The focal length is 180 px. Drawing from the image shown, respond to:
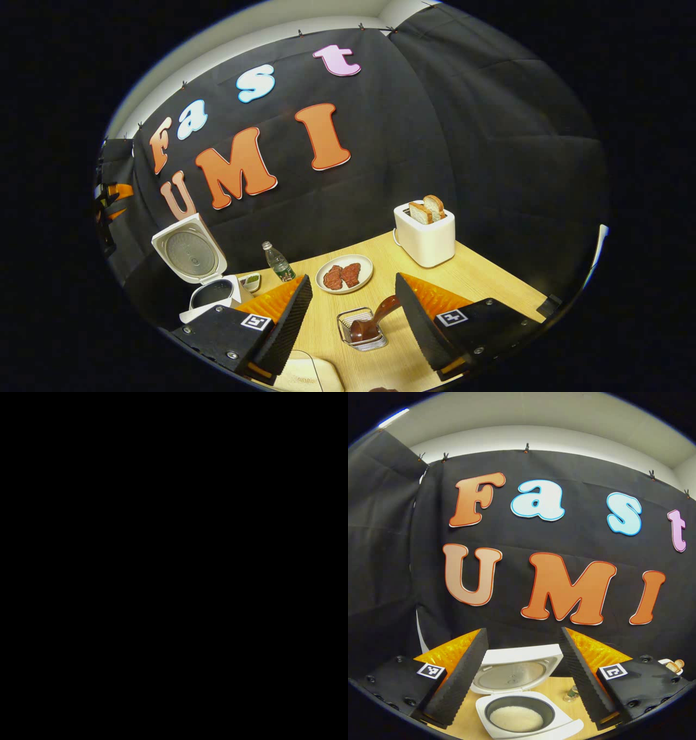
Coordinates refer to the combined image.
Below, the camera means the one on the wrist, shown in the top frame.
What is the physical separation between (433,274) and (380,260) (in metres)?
0.212

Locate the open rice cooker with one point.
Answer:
[203,273]

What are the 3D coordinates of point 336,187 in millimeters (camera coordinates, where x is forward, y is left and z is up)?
(731, 59, 62)

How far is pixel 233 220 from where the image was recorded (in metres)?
0.684

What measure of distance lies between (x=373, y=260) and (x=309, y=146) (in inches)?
22.12

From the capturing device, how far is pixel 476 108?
485mm

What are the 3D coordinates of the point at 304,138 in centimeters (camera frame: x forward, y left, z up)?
(65.9, 18.7, 28.6)

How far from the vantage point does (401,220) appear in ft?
1.726

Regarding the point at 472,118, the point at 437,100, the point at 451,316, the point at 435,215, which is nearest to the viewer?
the point at 451,316

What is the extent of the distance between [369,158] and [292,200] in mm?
388

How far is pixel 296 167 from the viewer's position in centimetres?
68.4

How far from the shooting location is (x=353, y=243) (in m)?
0.812

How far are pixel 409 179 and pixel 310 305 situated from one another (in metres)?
0.703

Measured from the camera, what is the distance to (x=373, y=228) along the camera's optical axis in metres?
0.808

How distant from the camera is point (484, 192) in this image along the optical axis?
621 millimetres

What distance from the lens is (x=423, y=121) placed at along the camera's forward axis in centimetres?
70.0

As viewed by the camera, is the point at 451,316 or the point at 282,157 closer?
the point at 451,316
